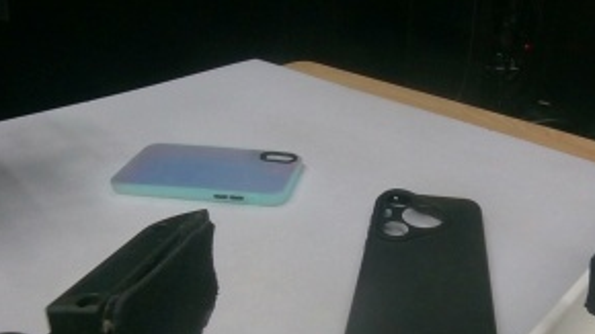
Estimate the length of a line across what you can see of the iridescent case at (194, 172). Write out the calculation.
Actual size ≈ 15.4 cm
Opposite edges: (123, 167), (299, 181)
Size in pixels = √((299 − 123)² + (181 − 167)²) = 177 px
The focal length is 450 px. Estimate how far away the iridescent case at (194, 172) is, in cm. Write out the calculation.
Depth = focal length × actual size / size in pixels = 450 × 15.4 / 177 = 39.2 cm
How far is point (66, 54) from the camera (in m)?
1.011
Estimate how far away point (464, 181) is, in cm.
37.3
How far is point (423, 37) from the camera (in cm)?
151.9
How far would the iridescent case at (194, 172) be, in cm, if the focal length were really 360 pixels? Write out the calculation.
Depth = focal length × actual size / size in pixels = 360 × 15.4 / 177 = 31.3 cm
